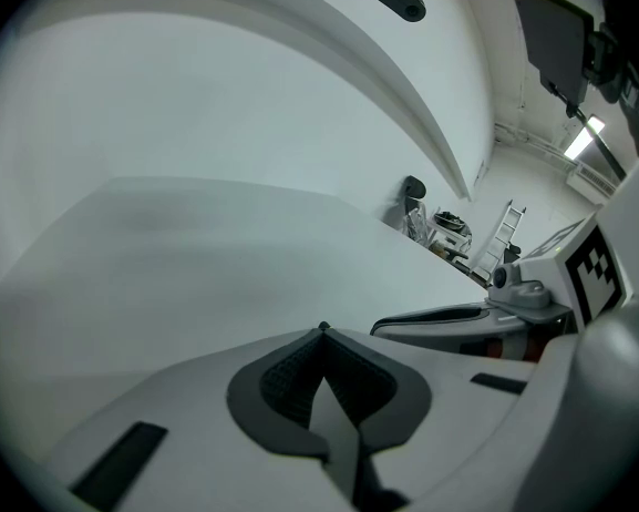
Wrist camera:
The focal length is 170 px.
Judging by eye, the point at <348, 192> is 96.1 centimetres from the camera.
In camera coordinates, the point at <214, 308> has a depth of 15.0 centimetres.
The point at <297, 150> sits 65.3 centimetres from the camera.
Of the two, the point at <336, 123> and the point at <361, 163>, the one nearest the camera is the point at <336, 123>.
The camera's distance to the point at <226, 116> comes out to 43.3 centimetres.
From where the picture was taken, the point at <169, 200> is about 30.4 centimetres away.
